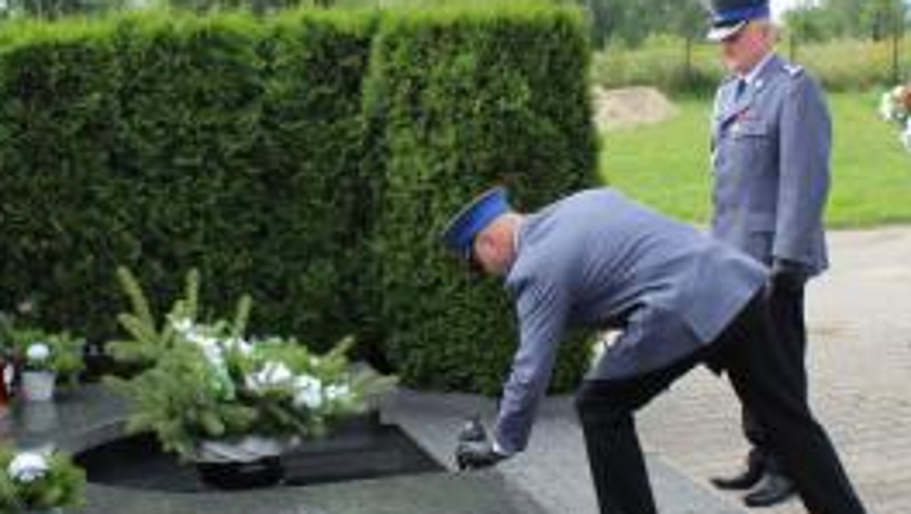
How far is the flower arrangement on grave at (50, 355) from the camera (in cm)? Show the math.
Edges: (5, 345), (87, 359)
Actual size ≈ 38.8 cm
Apparent size = √((87 - 5)² + (359 - 345)²) = 83 px
Focal length ≈ 1550 px
Depth = focal length × actual size / apparent size = 1550 × 38.8 / 83 = 724.6 cm
